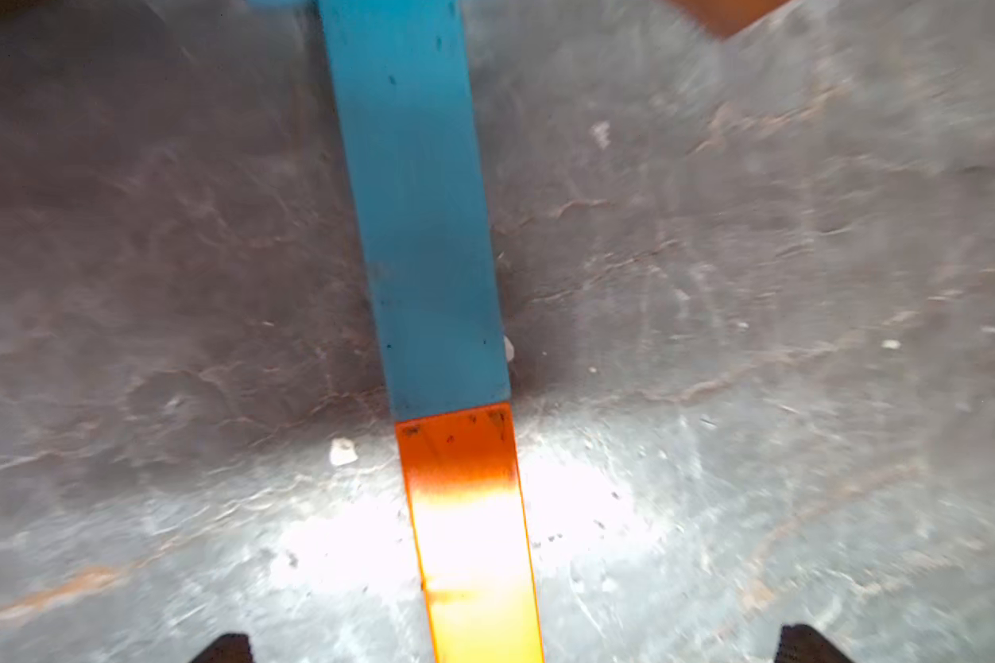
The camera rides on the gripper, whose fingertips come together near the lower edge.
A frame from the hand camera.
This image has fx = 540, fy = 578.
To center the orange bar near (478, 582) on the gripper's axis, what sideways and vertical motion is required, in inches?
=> It's 0.4 inches to the left and 1.1 inches down in the gripper's frame.
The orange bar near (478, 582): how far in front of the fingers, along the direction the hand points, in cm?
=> It's 3.9 centimetres.
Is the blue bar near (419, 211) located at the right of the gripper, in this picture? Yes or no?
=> No
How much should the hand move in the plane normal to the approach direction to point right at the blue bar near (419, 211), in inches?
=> The alignment correction needed for the blue bar near (419, 211) in the end effector's frame is 0.9 inches to the left and 2.4 inches up.
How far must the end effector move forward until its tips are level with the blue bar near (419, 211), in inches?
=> 2.4 inches along the approach axis.
